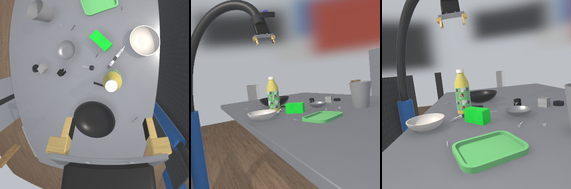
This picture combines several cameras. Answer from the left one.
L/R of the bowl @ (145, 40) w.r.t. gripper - right
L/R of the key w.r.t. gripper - left
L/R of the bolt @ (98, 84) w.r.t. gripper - left
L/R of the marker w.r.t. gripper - right
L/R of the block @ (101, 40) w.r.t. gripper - left
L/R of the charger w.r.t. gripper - left
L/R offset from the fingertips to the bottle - right 0.006 m
